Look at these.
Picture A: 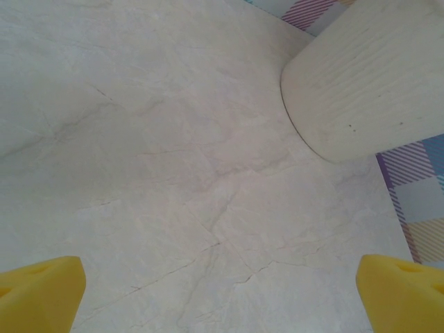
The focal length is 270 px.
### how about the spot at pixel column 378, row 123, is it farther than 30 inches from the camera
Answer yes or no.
no

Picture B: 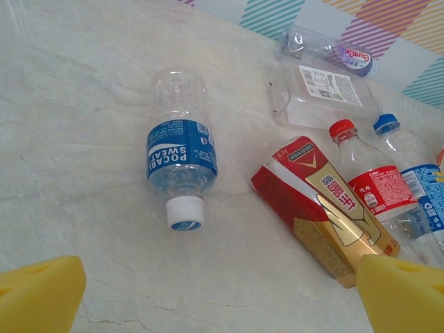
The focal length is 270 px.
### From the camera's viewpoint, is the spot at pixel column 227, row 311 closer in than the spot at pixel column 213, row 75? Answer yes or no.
yes

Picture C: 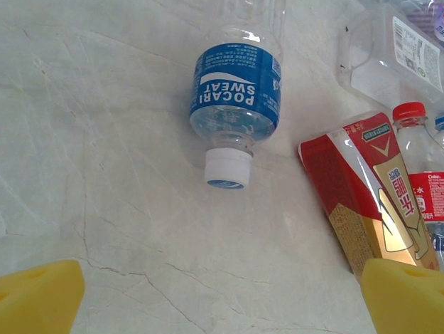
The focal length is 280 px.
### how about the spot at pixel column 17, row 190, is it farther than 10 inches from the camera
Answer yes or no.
no

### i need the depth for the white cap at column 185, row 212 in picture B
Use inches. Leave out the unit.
8.5

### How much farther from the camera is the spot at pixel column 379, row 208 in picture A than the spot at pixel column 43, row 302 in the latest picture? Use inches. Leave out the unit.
18.5

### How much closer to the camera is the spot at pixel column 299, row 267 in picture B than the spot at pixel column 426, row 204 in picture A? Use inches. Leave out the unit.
13.0

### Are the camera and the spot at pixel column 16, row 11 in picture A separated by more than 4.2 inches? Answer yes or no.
yes

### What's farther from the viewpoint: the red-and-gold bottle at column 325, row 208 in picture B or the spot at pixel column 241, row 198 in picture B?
spot at pixel column 241, row 198 in picture B

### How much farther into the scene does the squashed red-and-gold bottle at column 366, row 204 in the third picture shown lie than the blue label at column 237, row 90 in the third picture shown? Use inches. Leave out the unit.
1.7

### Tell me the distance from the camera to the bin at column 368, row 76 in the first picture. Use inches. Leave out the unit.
13.9

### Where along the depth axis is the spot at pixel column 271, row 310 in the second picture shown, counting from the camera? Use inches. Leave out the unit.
9.4

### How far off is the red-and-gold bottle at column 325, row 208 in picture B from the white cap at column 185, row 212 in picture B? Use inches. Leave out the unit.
4.8

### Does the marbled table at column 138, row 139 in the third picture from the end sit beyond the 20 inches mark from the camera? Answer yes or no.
no

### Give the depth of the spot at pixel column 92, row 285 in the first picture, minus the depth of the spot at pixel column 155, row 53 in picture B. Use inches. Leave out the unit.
-6.2

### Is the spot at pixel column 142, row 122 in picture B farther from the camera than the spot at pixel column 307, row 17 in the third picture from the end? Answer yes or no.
no

